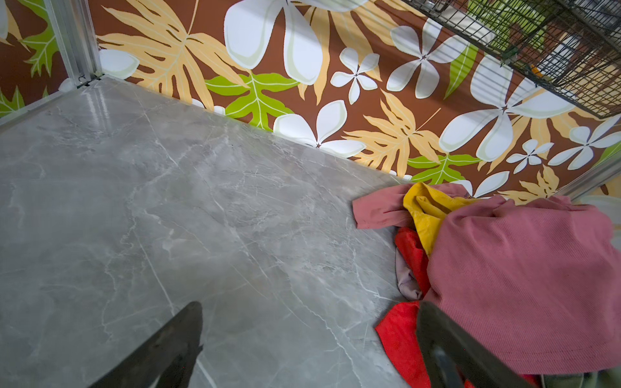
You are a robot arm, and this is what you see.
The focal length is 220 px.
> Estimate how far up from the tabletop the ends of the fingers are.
15.8 cm
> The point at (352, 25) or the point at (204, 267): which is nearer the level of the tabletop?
The point at (204, 267)
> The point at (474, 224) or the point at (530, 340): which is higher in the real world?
The point at (474, 224)
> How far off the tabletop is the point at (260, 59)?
11.3 cm
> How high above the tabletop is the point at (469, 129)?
15.3 cm
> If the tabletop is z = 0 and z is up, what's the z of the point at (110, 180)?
0.0 cm
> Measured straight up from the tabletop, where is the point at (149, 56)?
4.1 cm
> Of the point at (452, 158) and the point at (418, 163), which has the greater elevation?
The point at (452, 158)
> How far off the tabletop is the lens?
25.3 cm
